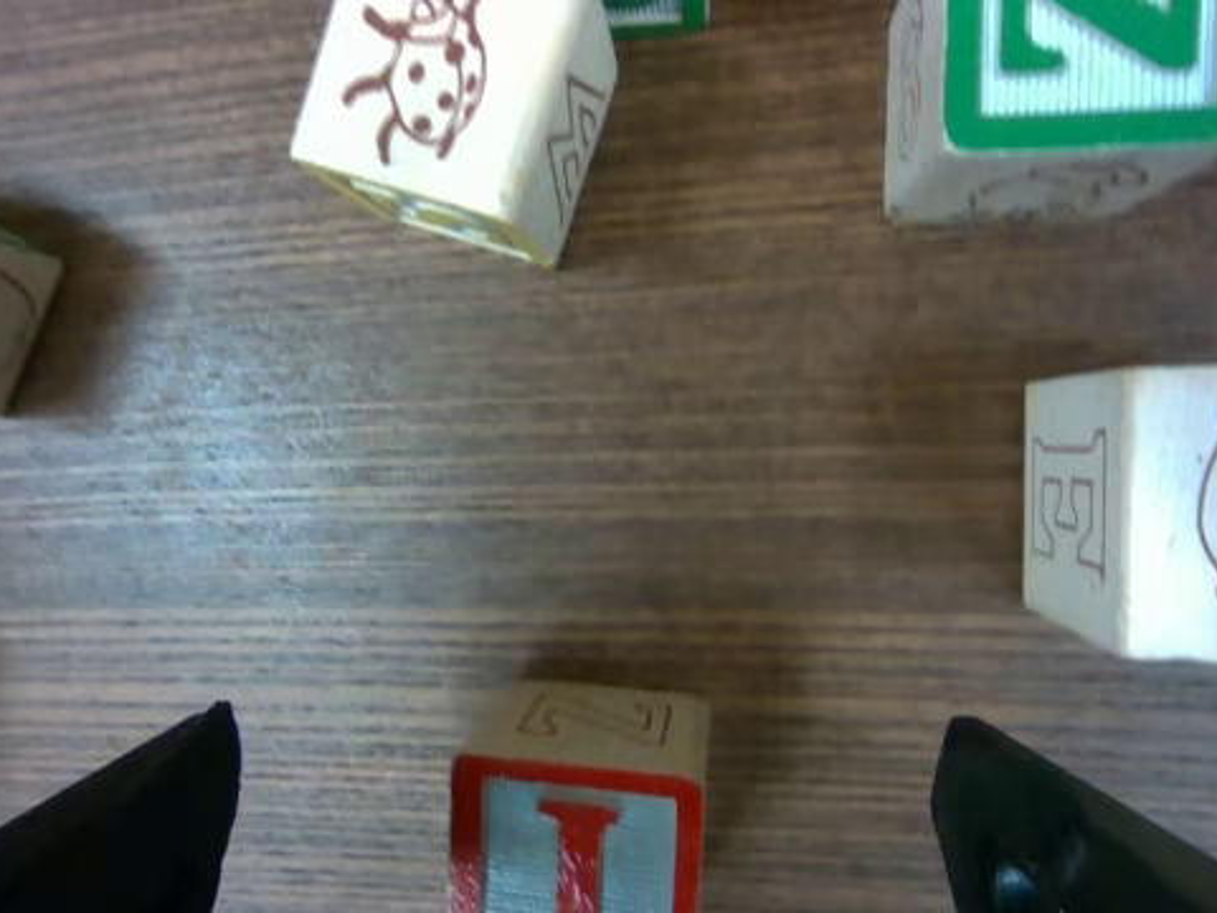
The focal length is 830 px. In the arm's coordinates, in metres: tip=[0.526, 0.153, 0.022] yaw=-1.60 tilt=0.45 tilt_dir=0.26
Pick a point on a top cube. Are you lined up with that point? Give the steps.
Top cube: at (1063, 100)
Where the gripper would land: (583, 756)
Gap right in the image ≈ 0.051 m
Gap up in the image ≈ 0.072 m
Image right, in the arm's axes = (cos(yaw), sin(yaw)) = (cos(-1.60), sin(-1.60)) = (-0.029, -1.000)
Image up, in the arm's axes = (-sin(yaw), cos(yaw)) = (1.000, -0.029)
Move = gap right * image right + gap up * image up = 0.051 * (-0.029, -1.000) + 0.072 * (1.000, -0.029) = (0.071, -0.053) m
New position = tip + move = (0.526, 0.153) + (0.071, -0.053) = (0.597, 0.100) m
Distance to move = sqrt(0.071^2 + (-0.053)^2) = 0.089 m
Lined up (within 0.02 m)? 0.089 >= 0.02, so no
